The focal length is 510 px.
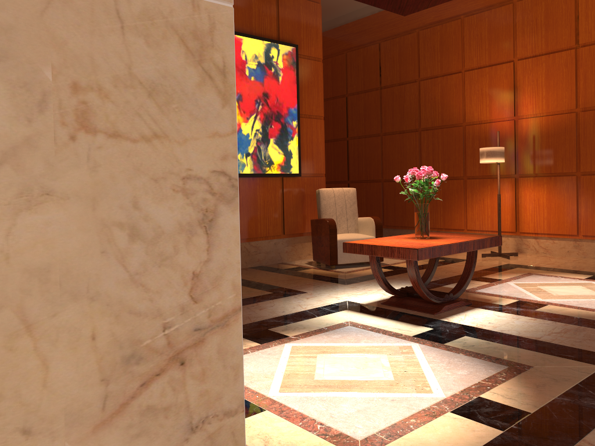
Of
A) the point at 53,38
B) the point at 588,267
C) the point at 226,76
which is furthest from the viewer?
the point at 588,267

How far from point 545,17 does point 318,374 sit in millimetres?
6125

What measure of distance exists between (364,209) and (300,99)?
3035mm

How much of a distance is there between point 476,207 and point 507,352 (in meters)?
4.94

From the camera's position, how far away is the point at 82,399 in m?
0.51

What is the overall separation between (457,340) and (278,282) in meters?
2.45

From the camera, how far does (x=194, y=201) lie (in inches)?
23.1

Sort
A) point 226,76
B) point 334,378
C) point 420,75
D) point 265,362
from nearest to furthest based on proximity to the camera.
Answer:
point 226,76 < point 334,378 < point 265,362 < point 420,75

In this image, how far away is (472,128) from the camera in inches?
299

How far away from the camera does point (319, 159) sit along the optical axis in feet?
23.4

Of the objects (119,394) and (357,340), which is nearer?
(119,394)

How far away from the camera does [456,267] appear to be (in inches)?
238

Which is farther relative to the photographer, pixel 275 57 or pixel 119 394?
pixel 275 57

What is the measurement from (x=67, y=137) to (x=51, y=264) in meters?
0.12

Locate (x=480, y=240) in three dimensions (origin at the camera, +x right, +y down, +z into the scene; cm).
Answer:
(145, 30, 408)

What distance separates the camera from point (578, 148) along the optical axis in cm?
652

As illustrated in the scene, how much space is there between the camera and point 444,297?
158 inches

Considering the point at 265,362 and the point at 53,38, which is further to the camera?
the point at 265,362

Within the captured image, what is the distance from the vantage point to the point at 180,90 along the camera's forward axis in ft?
1.88

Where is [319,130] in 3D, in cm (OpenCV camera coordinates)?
(30, -99, 714)

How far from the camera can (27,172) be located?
474mm

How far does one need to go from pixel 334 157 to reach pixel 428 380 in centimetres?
745

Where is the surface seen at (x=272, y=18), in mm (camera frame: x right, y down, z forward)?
(-324, -2353, 6597)
